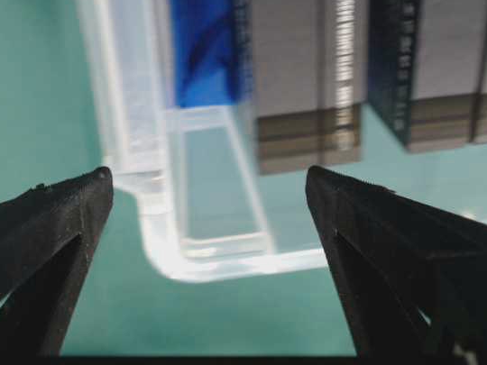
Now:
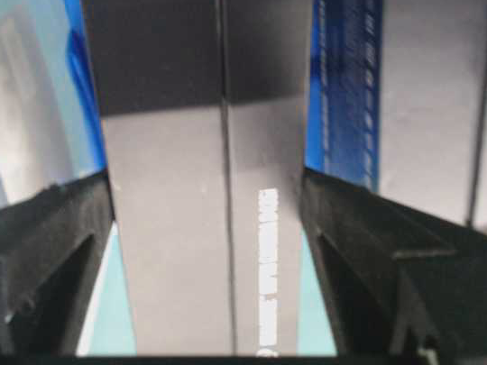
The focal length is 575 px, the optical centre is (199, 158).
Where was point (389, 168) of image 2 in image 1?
[422, 49]
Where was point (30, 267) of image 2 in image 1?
on the gripper
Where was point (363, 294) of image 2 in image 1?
on the gripper
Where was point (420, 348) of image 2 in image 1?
on the gripper
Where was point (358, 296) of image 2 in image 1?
on the gripper
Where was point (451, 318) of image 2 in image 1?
on the gripper
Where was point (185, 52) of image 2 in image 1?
out of view
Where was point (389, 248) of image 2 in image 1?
on the gripper
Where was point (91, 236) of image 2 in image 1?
on the gripper
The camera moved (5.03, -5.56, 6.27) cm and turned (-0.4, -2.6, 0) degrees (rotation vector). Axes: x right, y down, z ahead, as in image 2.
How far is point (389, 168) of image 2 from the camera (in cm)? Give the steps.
Match in image 1: (422, 49)
Lens distortion: small
With the camera's turn undone = (422, 49) rotated by (0.4, 2.6, 0) degrees = (453, 43)
Shift in y = 43 - 168 = -125 px
Pixels from centre = 43 - 158 = -115 px
Depth = (focal length × move down - pixels from centre × move ahead) / shift = (575 × (-5.56) - (-115) × 6.27) / (-125) = (-3197 - (-721.05)) / (-125) = -2475.95 / (-125) = 19.8 cm
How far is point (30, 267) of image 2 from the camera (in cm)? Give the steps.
Match in image 1: it moves with the camera, so can't triangulate
Estimated depth ≈ 10.2 cm
